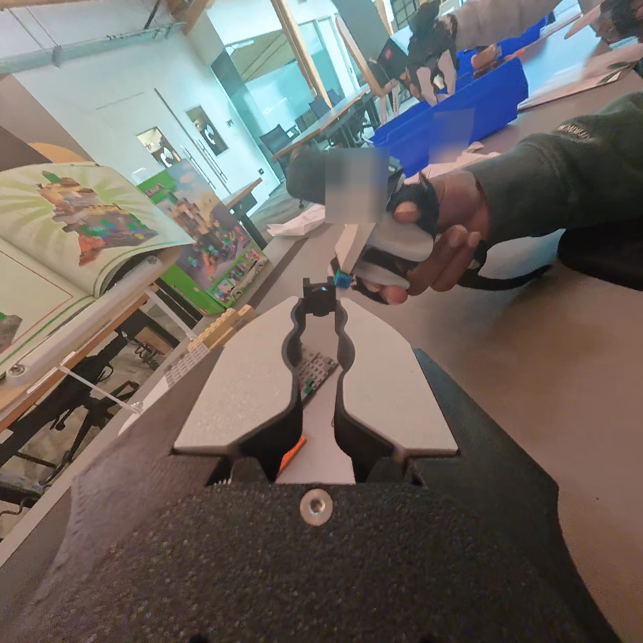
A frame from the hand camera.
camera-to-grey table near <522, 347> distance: 21.2 cm.
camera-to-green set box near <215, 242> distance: 57.5 cm.
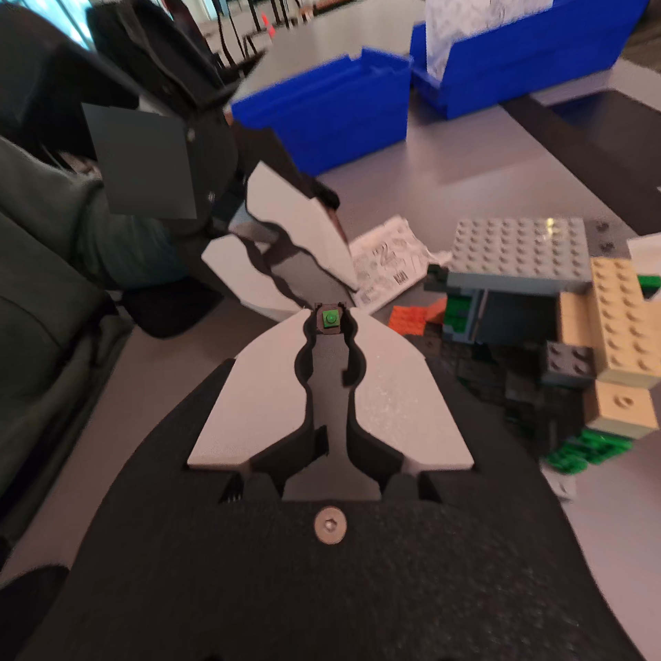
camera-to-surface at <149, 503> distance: 5.6 cm.
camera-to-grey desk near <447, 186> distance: 37.5 cm.
